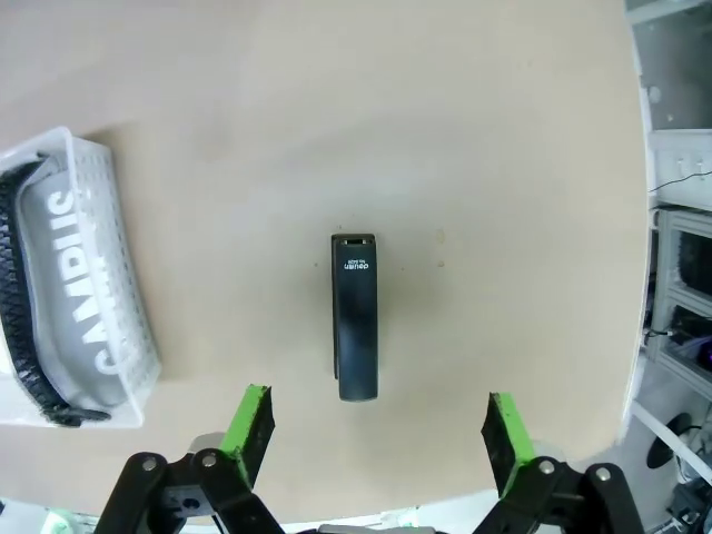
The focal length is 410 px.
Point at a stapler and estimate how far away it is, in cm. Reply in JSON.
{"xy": [356, 318], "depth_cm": 26.3}
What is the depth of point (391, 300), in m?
0.30
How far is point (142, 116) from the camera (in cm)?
27.1
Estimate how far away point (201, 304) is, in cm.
30.5
